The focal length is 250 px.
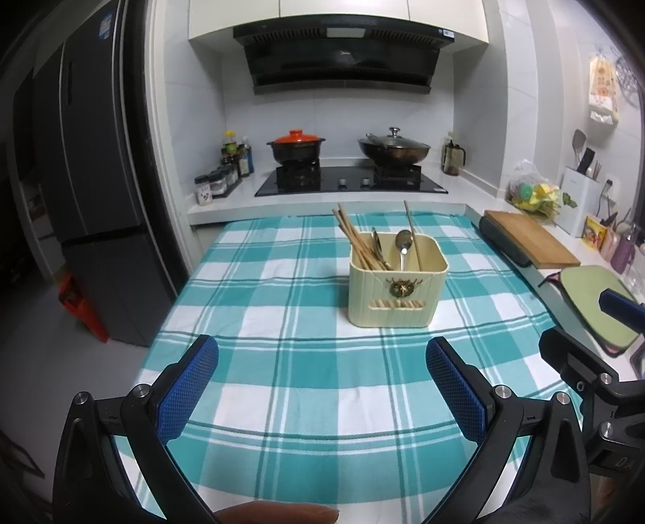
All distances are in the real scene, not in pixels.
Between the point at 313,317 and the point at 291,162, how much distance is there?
2.419 ft

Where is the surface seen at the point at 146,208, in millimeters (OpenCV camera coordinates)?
(-618, -208, 707)

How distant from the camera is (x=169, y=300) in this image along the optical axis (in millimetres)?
951

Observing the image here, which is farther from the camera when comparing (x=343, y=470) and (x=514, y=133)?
(x=514, y=133)

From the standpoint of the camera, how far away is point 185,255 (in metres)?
0.828

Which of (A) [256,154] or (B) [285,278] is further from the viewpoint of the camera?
(A) [256,154]

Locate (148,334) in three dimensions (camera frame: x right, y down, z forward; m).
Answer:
(-0.961, 0.377, 1.116)

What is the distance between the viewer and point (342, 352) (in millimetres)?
386

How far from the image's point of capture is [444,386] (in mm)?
87

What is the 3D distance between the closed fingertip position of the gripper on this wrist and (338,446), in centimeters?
23.2

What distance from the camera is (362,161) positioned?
4.044 ft

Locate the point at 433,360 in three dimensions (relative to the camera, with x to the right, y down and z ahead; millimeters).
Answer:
(51, 42, 99)

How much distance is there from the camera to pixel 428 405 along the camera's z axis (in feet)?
0.953

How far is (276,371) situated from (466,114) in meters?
1.358

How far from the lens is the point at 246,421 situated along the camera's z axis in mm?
286

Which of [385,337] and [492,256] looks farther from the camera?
[492,256]

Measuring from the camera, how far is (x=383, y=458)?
235mm

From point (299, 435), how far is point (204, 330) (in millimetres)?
268

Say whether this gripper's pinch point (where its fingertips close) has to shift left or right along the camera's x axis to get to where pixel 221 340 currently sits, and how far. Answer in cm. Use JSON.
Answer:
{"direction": "left", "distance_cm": 17.7}

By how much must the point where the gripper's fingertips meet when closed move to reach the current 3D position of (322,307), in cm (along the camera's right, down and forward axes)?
(0.3, 4.2, 34.2)

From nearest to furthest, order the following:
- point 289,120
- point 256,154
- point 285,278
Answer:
point 285,278 → point 289,120 → point 256,154

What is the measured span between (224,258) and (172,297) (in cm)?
51.7

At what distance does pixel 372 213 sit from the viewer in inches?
31.76

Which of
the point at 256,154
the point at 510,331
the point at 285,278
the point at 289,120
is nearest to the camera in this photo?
the point at 510,331

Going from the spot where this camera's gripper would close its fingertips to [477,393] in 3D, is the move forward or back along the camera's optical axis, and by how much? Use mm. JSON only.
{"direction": "back", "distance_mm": 66}

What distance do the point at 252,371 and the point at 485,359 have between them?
1.278 feet

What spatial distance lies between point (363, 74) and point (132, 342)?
199.2cm
